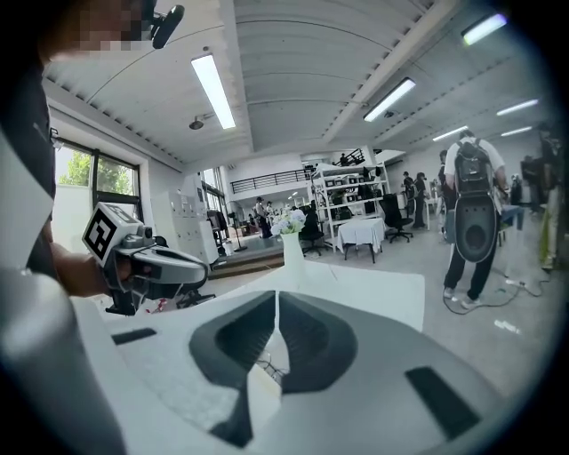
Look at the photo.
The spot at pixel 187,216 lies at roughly two hundred twenty-eight centimetres from the camera.
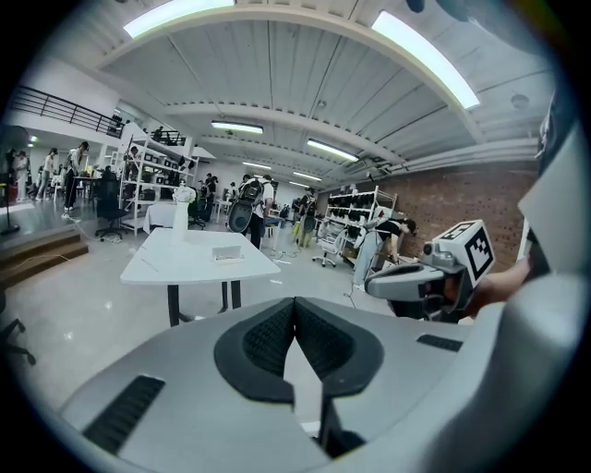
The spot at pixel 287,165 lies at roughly five hundred seven centimetres from the camera.
